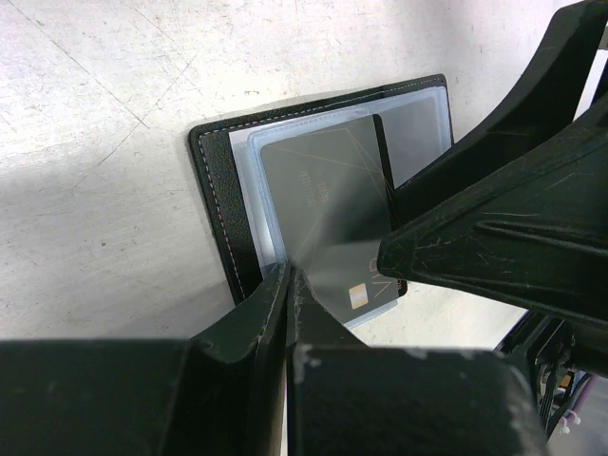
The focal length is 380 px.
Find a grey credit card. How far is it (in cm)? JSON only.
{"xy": [330, 189], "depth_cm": 15.7}
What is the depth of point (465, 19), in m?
0.230
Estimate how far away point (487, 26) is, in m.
0.248
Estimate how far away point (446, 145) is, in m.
0.210
